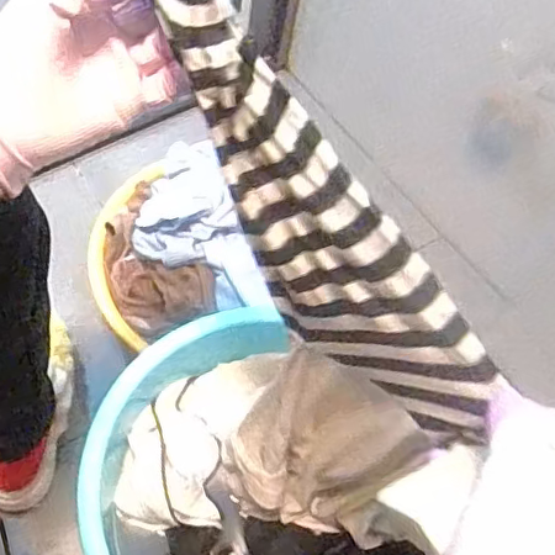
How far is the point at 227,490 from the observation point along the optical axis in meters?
0.601

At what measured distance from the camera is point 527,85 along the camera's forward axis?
818 mm

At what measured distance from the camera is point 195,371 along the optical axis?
0.644m

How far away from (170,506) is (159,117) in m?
0.688

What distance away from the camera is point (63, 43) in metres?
0.336

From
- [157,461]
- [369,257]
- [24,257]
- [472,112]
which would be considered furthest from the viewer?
[472,112]

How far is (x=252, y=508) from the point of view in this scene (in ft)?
1.976

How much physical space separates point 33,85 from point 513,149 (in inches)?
26.52

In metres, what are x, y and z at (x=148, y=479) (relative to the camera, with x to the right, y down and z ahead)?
(-0.111, 0.173, 0.587)

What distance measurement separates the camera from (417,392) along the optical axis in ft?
1.291

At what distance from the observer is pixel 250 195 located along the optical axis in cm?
35.8

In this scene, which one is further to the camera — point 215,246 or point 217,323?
point 215,246

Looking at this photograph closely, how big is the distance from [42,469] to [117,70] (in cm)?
55.1

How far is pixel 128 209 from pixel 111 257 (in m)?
0.071

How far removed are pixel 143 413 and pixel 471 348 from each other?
34.4cm

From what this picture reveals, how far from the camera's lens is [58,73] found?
0.341 m

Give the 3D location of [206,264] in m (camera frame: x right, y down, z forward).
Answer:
(-0.082, -0.014, 0.787)

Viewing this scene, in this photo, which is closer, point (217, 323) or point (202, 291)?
point (217, 323)

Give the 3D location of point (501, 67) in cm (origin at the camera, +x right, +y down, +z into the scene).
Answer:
(24.7, -23.7, 83.4)

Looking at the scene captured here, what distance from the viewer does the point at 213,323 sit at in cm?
61.4

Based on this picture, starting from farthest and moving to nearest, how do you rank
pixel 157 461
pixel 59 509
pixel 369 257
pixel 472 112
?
pixel 472 112 → pixel 59 509 → pixel 157 461 → pixel 369 257

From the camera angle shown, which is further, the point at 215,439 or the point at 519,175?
the point at 519,175

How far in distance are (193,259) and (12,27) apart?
0.472 meters
